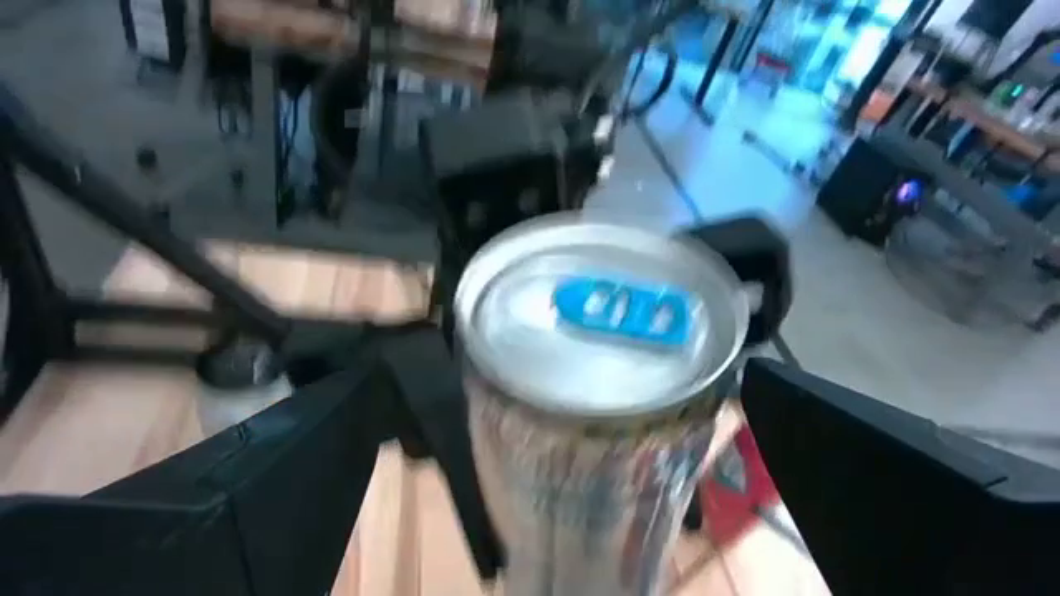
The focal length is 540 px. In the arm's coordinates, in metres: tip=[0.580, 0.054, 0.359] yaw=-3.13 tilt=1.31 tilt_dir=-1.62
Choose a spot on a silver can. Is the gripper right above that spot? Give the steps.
Silver can: pixel (602, 307)
Where the gripper would land: (578, 385)
Offset right in the image ≈ -0.003 m
Offset up in the image ≈ -0.004 m
Image right, in the arm's axes = (cos(yaw), sin(yaw)) = (cos(-3.13), sin(-3.13)) = (-1.000, -0.012)
Image up, in the arm's axes = (-sin(yaw), cos(yaw)) = (0.012, -1.000)
Move = offset right × image right + offset up × image up = -0.003 × (-1.000, -0.012) + (-0.004) × (0.012, -1.000) = (0.003, 0.004) m
New position = tip + move = (0.580, 0.054) + (0.003, 0.004) = (0.583, 0.058) m
Length of the move = √(0.003² + 0.004²) = 0.005 m
Lined up (within 0.02 m)? 0.005 < 0.02, so yes
